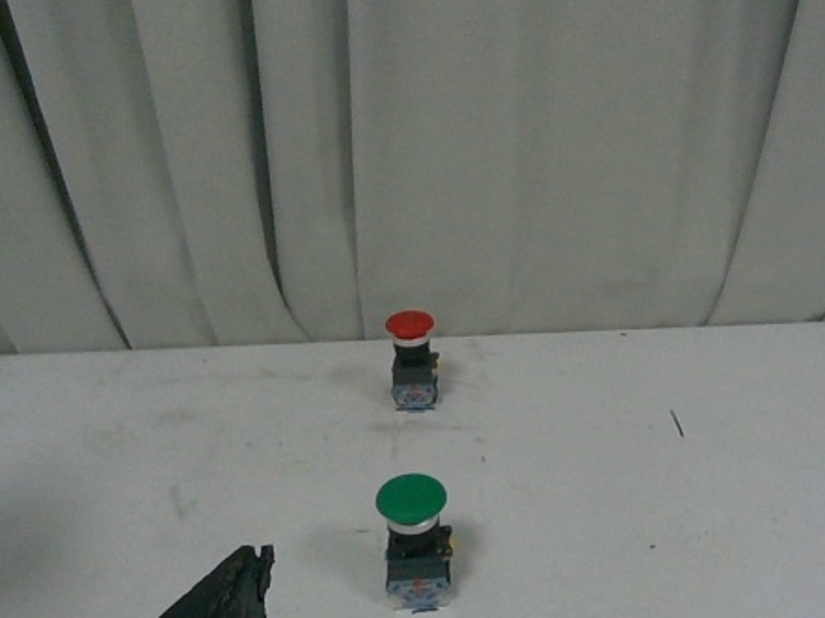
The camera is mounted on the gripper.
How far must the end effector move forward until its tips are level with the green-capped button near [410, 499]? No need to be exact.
About 24 cm along the axis.
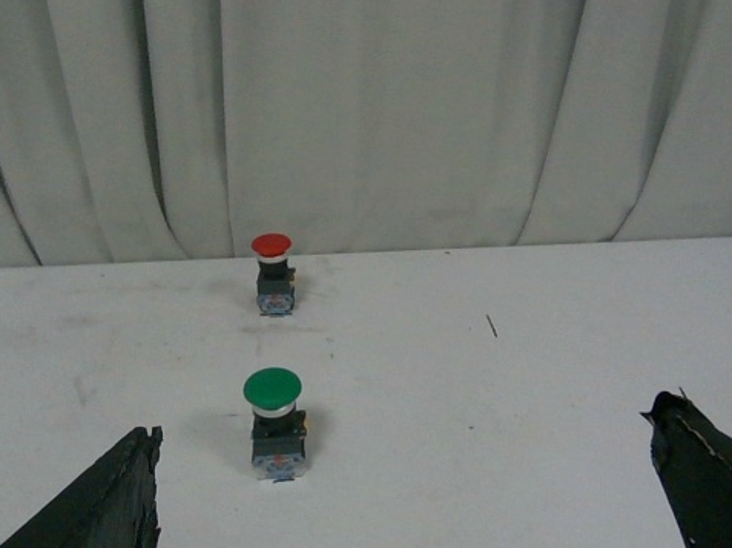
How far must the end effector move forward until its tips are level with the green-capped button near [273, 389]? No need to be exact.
About 24 cm along the axis.
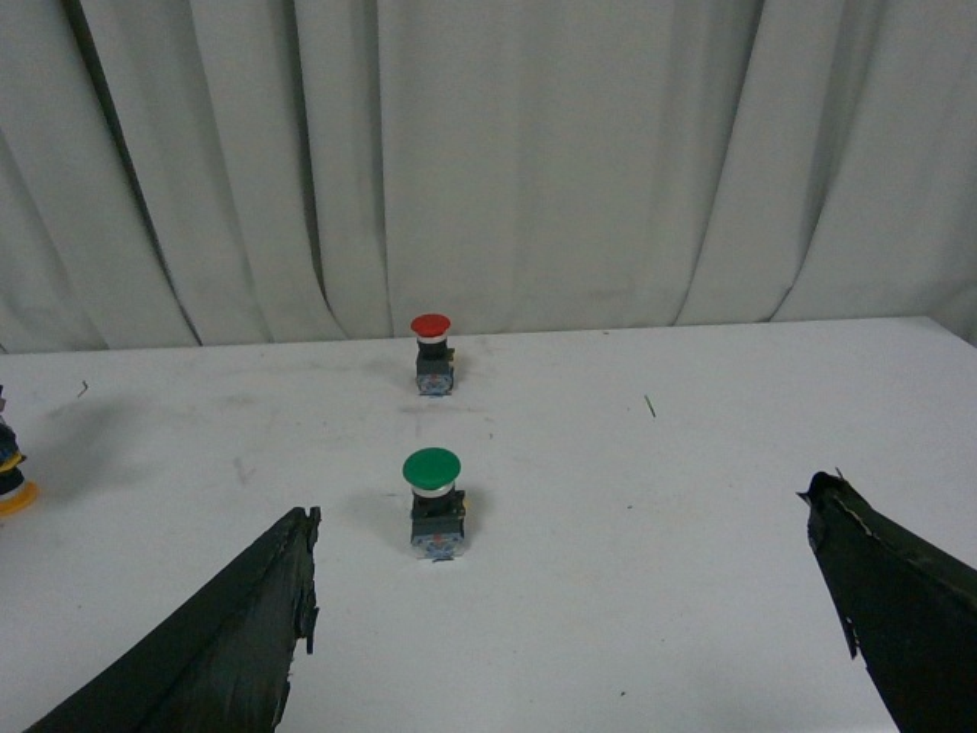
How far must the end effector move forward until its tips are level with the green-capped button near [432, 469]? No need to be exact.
About 24 cm along the axis.
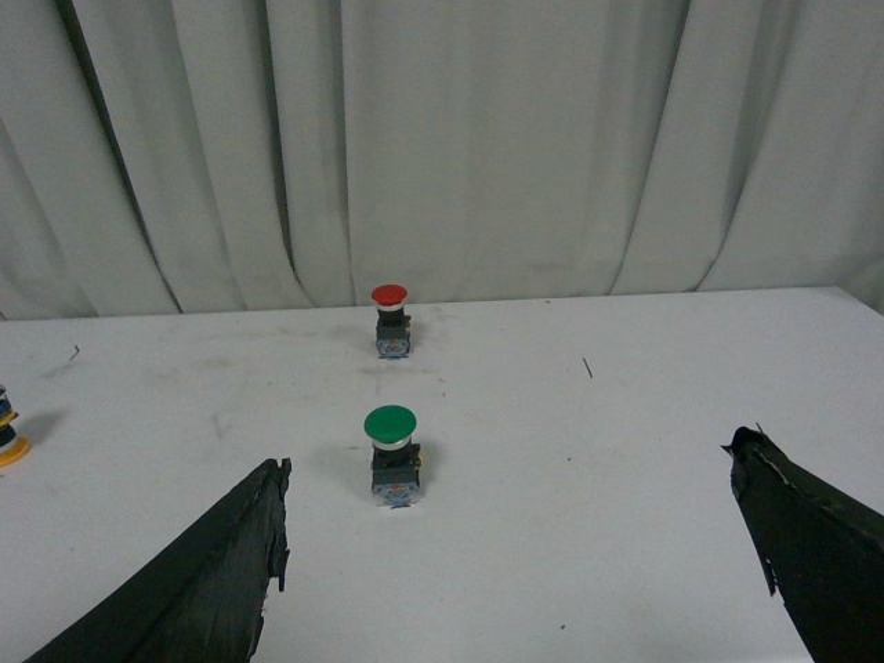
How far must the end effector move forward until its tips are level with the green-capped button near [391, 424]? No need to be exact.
About 24 cm along the axis.
